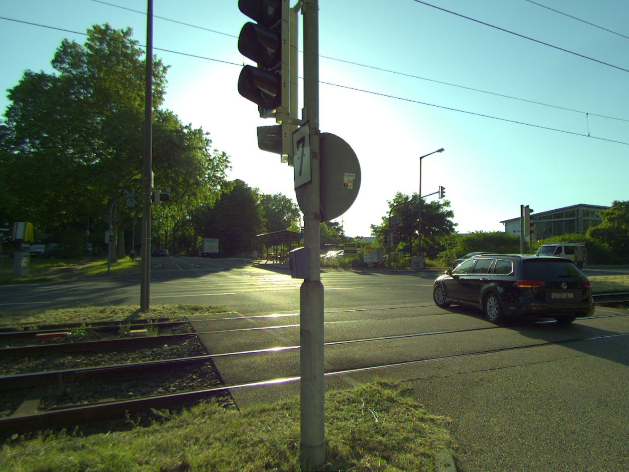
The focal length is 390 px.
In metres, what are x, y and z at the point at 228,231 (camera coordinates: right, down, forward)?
(-16.71, -0.88, 76.61)

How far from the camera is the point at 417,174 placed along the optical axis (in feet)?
117

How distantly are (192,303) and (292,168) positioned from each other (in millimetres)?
8876

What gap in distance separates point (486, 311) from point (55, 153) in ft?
113

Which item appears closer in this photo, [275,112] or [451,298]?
[275,112]

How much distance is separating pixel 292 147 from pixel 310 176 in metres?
0.25

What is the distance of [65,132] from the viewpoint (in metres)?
32.5

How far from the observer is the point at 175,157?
34.6 metres

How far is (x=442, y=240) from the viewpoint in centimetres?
3976

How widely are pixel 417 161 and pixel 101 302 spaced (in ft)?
98.2

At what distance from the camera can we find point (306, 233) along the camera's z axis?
256cm

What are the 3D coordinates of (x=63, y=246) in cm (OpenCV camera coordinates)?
(-2741, 114, 4322)

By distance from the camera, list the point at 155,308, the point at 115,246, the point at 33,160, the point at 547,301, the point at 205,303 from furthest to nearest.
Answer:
the point at 115,246
the point at 33,160
the point at 205,303
the point at 155,308
the point at 547,301

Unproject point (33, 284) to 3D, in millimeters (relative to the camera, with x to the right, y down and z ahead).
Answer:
(-13684, 2250, 19303)

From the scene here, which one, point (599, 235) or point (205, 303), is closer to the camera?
point (205, 303)

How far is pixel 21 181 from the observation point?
31.3 m

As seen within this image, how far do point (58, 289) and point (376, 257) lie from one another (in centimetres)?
2502

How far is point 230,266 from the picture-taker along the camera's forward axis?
33.6m

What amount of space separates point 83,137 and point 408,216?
1148 inches

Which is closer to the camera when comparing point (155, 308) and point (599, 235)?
point (155, 308)

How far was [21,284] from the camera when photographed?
19120mm

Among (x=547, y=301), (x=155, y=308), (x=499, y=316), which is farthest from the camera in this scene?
(x=155, y=308)

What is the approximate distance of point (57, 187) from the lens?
33844mm
